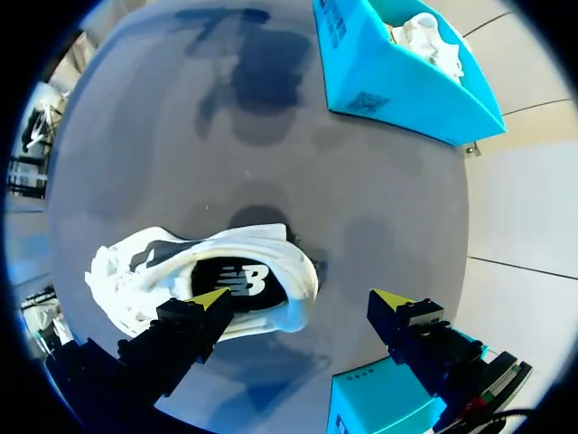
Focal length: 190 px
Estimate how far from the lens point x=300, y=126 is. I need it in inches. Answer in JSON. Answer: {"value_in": 8.5}
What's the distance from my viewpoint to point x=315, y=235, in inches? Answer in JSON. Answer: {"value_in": 8.9}
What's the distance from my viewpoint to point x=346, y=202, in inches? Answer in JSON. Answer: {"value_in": 9.2}
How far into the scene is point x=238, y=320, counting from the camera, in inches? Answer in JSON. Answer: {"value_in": 5.1}
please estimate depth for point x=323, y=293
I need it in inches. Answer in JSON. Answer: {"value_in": 9.1}
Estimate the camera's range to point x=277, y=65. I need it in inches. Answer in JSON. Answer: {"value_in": 8.1}
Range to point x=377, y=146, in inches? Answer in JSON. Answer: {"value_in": 9.5}
